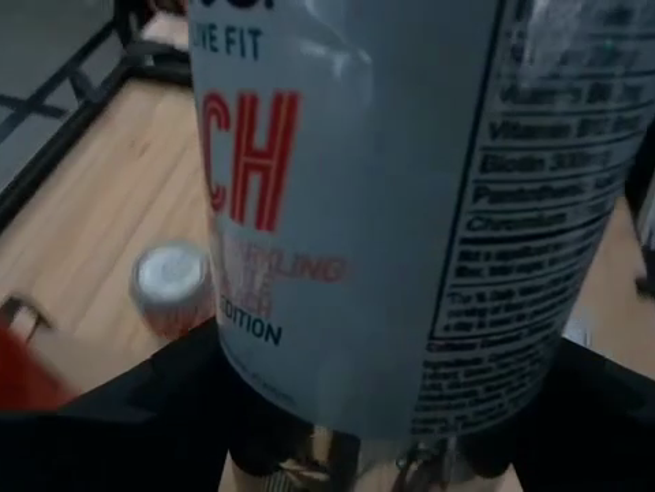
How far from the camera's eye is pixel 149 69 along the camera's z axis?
64.2 cm

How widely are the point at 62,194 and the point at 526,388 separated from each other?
1.821ft

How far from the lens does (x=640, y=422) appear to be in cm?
5.6

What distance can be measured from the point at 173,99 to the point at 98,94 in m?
0.097

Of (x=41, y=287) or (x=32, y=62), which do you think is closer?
(x=41, y=287)

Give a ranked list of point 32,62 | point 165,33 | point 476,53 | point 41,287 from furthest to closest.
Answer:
point 32,62, point 165,33, point 41,287, point 476,53

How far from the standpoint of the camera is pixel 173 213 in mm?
505

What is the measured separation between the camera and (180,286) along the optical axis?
0.314 meters

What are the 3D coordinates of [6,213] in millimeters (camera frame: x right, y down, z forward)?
(-345, -34, 466)

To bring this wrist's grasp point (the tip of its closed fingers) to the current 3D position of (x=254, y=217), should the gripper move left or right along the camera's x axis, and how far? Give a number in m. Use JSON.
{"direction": "left", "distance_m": 0.018}

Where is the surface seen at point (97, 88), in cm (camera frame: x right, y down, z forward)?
(-31.2, -21.3, 59.3)

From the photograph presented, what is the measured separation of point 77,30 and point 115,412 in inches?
105.41

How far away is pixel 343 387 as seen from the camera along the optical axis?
6.1cm

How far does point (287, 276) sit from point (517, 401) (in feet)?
0.139

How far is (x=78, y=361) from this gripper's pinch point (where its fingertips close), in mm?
216

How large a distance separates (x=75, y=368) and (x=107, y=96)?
0.475 meters

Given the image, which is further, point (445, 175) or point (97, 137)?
point (97, 137)

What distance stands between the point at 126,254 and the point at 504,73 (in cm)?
47.9

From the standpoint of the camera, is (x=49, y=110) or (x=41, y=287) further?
(x=49, y=110)

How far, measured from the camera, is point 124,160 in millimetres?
547

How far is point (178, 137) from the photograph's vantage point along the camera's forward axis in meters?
0.583

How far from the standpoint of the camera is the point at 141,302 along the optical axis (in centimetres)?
31.3

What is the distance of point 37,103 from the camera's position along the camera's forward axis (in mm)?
1825

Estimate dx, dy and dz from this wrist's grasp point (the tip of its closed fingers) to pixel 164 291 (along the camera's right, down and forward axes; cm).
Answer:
(-12.5, 1.2, 20.2)

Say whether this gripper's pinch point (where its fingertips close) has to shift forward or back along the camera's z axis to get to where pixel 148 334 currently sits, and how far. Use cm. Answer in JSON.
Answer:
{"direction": "forward", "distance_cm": 30.4}

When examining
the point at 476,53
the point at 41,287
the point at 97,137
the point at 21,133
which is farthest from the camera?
the point at 21,133

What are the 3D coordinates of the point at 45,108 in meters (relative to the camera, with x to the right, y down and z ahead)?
(-1.170, -0.569, 1.807)
